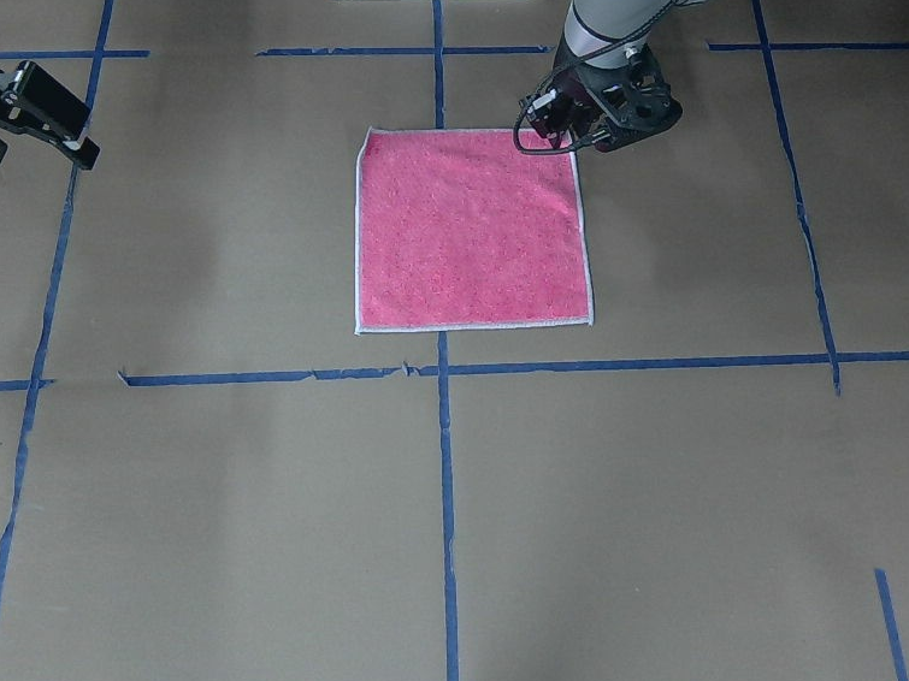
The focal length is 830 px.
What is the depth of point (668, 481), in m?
0.800
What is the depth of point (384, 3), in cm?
102.1
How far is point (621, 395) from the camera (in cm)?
83.2
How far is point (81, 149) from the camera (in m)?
0.629
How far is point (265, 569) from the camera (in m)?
0.752
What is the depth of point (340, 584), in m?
0.750
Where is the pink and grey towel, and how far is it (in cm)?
(455, 229), 89.4 cm
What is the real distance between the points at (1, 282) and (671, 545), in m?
0.717
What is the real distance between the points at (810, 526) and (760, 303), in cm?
22.8
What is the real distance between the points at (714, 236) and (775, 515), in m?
0.299
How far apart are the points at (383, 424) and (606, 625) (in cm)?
27.6
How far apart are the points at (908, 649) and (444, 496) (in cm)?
44.0
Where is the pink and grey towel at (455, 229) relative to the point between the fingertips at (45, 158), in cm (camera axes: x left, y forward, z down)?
-31.7, 22.7, 4.5
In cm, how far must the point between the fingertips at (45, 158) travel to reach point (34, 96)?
11.3
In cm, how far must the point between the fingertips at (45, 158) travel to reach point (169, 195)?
23.2
